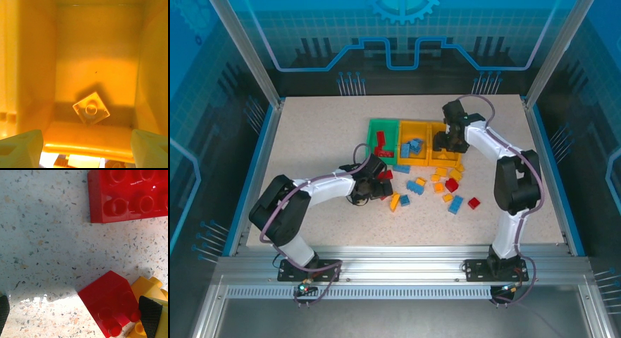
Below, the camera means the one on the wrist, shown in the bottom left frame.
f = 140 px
Q: Check whether the end effector's approach axis comes within 2 centimeters of the orange-yellow brick at 146,290.
A: No
Q: Which direction, up or down in its own view, must the hand go to point right at the large red brick at 136,196?
A: Up
Q: Quick one: depth of the small red brick at 108,303 in centimeters? A rough figure will do.
A: About 9 centimeters
Q: Tell me which way, left or right, the TCP should go for the large red brick at 136,196.
A: Right
Q: The small red brick at 108,303 right of the gripper?
A: Yes
